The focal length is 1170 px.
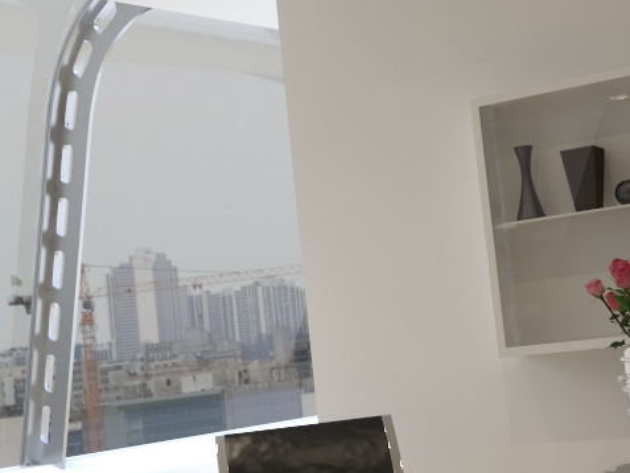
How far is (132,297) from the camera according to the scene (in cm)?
722

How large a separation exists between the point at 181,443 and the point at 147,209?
146cm

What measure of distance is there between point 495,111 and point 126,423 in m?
4.03

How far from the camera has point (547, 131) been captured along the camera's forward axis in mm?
3978

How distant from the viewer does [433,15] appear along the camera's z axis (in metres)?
4.42

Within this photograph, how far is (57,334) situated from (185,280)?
0.93 metres

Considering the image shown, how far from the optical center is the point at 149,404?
24.4ft

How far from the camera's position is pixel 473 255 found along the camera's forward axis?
4.30 metres

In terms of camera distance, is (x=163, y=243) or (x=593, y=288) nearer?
(x=593, y=288)

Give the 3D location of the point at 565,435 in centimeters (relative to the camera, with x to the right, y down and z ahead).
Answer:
(89, 70, 409)

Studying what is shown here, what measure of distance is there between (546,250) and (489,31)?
883mm

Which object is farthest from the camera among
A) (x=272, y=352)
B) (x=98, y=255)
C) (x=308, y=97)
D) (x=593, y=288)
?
(x=272, y=352)

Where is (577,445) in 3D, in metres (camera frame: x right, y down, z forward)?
(0.92, 0.74, 4.06)

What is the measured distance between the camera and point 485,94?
4.29m

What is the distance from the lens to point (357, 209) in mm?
4586

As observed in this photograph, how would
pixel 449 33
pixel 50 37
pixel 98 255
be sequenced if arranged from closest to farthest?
pixel 449 33
pixel 50 37
pixel 98 255

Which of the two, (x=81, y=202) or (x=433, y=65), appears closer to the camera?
(x=433, y=65)

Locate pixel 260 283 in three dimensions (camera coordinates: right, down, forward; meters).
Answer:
(-0.36, 0.31, 7.91)

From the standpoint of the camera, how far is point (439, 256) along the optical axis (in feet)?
14.4

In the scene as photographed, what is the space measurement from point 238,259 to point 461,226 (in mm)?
3569

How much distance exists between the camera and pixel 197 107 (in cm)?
732

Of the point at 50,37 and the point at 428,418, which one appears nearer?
the point at 428,418

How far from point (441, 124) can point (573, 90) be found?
62 cm
